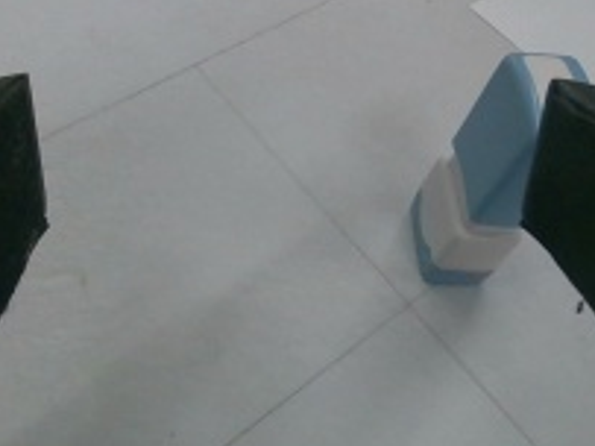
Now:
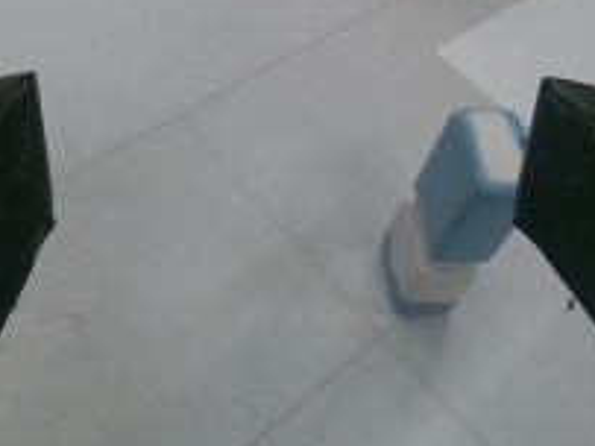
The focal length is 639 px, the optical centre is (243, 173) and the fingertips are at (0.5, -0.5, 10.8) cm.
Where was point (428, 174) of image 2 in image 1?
[468, 129]
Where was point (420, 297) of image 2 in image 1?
[452, 265]
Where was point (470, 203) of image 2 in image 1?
[523, 157]
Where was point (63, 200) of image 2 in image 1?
[68, 154]
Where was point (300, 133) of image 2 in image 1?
[325, 87]
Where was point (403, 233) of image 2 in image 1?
[436, 194]
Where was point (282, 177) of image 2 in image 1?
[305, 132]
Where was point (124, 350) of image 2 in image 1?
[130, 310]
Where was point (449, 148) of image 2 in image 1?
[498, 97]
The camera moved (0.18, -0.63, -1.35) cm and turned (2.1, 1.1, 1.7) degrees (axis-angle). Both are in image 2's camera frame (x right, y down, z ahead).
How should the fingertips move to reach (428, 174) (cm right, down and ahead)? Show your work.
Same point in image 1: (468, 129)
Lens distortion: small
Without the rotation = (468, 129) rotated by (-2.1, -1.1, -1.7) degrees = (453, 146)
Shift in y = 146 − 174 = -28 px
Pixels from centre = 146 − 173 = -27 px
Depth = (focal length × move down − pixels from centre × move ahead) / shift = (639 × (-0.63) − (-27) × (-1.35)) / (-28) = (-402.57 − 36.45) / (-28) = -439.02 / (-28) = 15.7 cm
Right of the camera = (x − centre x) × depth / focal length = (428 − 243) × 15.7 / 639 = 4.5 cm
Down from the camera = (y − centre y) × depth / focal length = (174 − 173) × 15.7 / 639 = 0.0 cm
Offset = (right, down, depth) − fingertips = (4.5, 0.0, 15.7) − (0.5, -0.5, 10.8) = (4.0, 0.5, 4.9) cm
Is that point where the fingertips would close? no
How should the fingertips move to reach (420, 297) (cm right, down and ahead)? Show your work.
Same point in image 1: (452, 265)
Lens distortion: small
Without the rotation = (452, 265) rotated by (-2.1, -1.1, -1.7) degrees = (443, 282)
Shift in x = 443 − 420 = 23 px
Pixels from centre = 443 − 243 = 200 px
Depth = (focal length × move right − pixels from centre × move ahead) / shift = (639 × 0.18 − 200 × (-1.35)) / 23 = (115.02 − (-270)) / 23 = 385.02 / 23 = 16.7 cm
Right of the camera = (x − centre x) × depth / focal length = (420 − 243) × 16.7 / 639 = 4.6 cm
Down from the camera = (y − centre y) × depth / focal length = (297 − 173) × 16.7 / 639 = 3.2 cm
Offset = (right, down, depth) − fingertips = (4.6, 3.2, 16.7) − (0.5, -0.5, 10.8) = (4.1, 3.7, 5.9) cm
Is that point where the fingertips would close? no
